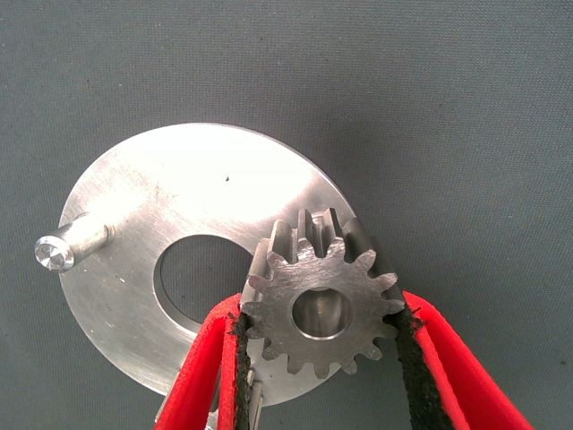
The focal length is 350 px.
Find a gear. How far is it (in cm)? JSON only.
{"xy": [319, 295], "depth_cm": 9.3}
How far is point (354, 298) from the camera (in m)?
0.082
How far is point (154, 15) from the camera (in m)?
0.118
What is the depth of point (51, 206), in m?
0.144
